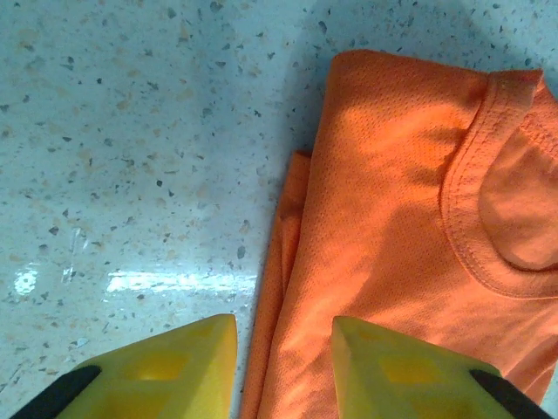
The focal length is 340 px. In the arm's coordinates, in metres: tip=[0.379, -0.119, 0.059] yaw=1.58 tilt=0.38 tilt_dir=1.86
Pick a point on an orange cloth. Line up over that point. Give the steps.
Orange cloth: pixel (415, 227)
Going straight down, the gripper lands at: (241, 254)
Offset right in the picture ≈ 0.069 m
Offset up in the picture ≈ 0.008 m
Picture right, in the arm's axes = (cos(yaw), sin(yaw)) = (cos(1.58), sin(1.58)) = (-0.009, 1.000)
Picture up, in the arm's axes = (-sin(yaw), cos(yaw)) = (-1.000, -0.009)
Move = offset right · picture right + offset up · picture up = 0.069 · (-0.009, 1.000) + 0.008 · (-1.000, -0.009) = (-0.009, 0.069) m
New position = tip + move = (0.379, -0.119) + (-0.009, 0.069) = (0.370, -0.050) m
Length of the move = √((-0.009)² + 0.069²) = 0.070 m
Lined up already (within 0.02 m)? 0.070 ≥ 0.02, so no
